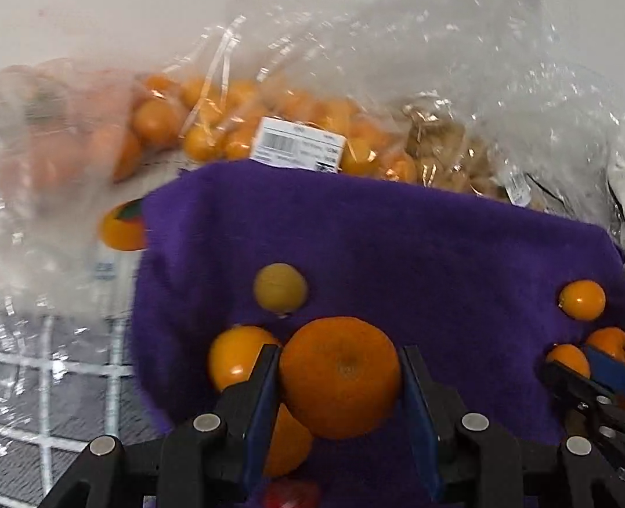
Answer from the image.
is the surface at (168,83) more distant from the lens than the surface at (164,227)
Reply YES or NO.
YES
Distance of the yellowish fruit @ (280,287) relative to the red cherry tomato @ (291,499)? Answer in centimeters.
9.7
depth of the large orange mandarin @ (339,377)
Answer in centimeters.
9.6
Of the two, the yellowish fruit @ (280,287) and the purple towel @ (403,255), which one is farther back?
purple towel
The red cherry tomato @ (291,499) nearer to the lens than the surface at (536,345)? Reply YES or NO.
YES
